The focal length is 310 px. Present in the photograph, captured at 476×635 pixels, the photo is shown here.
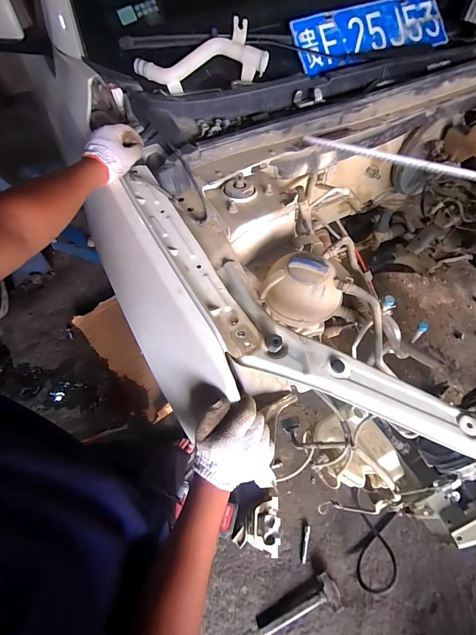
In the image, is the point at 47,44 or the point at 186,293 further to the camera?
the point at 47,44

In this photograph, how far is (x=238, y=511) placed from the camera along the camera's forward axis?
4.038ft

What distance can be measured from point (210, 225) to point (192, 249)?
93mm

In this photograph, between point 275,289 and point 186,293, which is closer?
point 186,293

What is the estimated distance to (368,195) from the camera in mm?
1161

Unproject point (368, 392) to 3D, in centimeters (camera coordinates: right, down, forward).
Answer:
(19.3, 11.0, 46.4)

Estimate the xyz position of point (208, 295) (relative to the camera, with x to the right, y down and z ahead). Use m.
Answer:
(-0.052, -0.038, 0.551)

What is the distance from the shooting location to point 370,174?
1089mm

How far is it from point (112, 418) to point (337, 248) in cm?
134.9

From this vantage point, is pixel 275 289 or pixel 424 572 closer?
pixel 275 289

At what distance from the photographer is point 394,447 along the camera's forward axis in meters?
0.695

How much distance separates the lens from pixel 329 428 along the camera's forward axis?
2.374 ft

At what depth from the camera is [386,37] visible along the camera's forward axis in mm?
794

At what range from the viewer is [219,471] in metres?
0.441

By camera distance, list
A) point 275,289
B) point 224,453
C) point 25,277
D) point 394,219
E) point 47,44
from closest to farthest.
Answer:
point 224,453
point 275,289
point 47,44
point 394,219
point 25,277

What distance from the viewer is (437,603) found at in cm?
114.9

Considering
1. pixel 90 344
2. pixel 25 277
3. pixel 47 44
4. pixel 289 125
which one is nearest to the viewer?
pixel 289 125

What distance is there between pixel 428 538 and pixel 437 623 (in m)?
0.251

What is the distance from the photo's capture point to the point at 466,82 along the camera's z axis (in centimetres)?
77.4

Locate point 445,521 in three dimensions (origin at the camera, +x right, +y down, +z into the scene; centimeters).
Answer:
(43.5, 42.6, 65.9)

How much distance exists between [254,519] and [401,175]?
1.349 m

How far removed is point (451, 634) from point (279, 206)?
5.013ft

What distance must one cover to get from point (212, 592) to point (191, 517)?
102.1 centimetres
